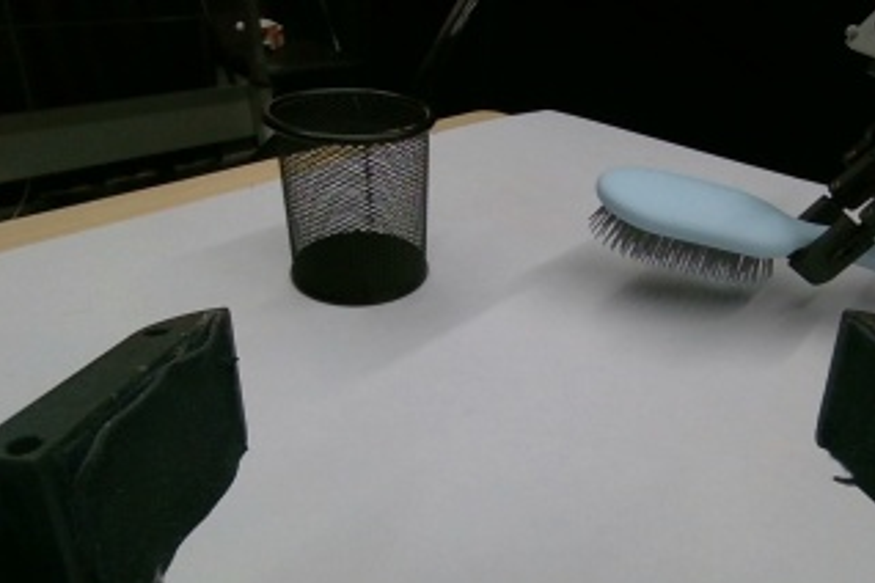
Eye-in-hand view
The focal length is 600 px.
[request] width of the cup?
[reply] Just about 7.4 cm.
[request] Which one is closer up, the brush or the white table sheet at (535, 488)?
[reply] The white table sheet is closer to the camera.
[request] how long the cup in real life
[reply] around 12.6 cm
